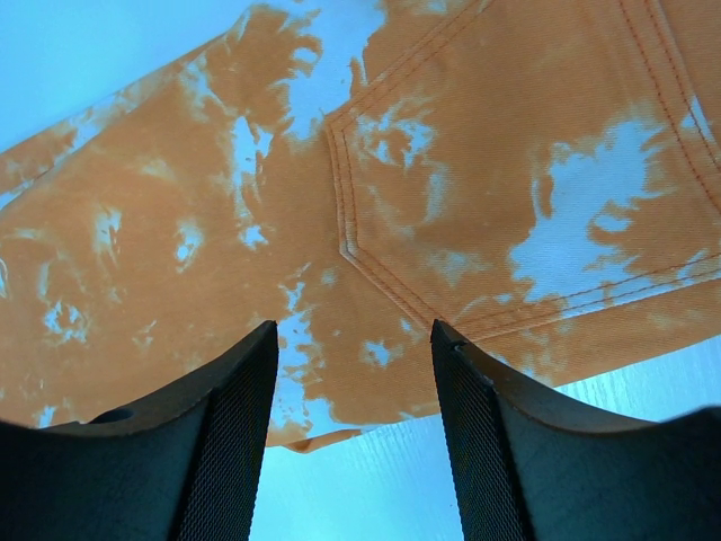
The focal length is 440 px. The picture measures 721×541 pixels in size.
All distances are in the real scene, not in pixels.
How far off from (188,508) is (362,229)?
0.169m

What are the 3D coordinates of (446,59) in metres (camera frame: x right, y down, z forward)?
(0.040, -0.096, 0.198)

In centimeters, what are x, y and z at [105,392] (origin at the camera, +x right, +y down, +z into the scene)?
(-18.5, 8.8, 31.8)

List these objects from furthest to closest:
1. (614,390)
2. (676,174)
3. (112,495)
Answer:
(614,390), (676,174), (112,495)

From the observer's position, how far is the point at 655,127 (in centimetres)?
17.0

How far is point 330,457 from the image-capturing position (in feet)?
0.892

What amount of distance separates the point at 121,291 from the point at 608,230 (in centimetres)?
28.7

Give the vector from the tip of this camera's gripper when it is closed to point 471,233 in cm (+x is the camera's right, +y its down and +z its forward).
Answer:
(5.5, -3.8, 5.8)

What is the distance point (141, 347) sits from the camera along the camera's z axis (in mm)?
298

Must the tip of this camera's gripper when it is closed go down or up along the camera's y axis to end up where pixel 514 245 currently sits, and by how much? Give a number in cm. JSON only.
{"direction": "up", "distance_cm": 3.3}

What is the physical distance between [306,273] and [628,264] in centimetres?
15.4

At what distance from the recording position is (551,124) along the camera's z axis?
0.184 meters

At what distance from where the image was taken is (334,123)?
22.4cm

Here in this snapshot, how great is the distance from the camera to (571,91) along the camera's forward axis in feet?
0.592

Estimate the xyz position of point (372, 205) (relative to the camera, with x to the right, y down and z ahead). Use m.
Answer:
(0.007, -0.034, 0.225)

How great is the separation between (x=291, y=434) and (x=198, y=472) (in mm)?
186

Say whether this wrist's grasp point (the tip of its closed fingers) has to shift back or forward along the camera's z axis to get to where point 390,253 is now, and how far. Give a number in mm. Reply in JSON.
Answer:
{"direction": "forward", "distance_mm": 74}

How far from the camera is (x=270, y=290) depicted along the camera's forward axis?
0.840ft

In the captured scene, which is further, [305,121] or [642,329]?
[305,121]

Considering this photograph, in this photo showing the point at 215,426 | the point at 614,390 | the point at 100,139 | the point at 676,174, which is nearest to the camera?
the point at 215,426

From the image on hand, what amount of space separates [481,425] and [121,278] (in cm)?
27.2

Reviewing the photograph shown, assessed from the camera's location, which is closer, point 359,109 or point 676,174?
point 676,174

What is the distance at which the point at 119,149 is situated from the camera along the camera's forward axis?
26.9 centimetres

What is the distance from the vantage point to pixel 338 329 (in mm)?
239

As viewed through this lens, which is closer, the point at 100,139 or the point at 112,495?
the point at 112,495

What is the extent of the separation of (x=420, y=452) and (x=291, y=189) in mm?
166

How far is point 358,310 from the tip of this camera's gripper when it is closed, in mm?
85
